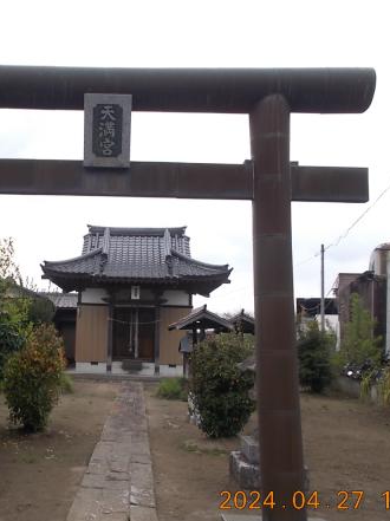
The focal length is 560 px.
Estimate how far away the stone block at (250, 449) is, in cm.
753.3
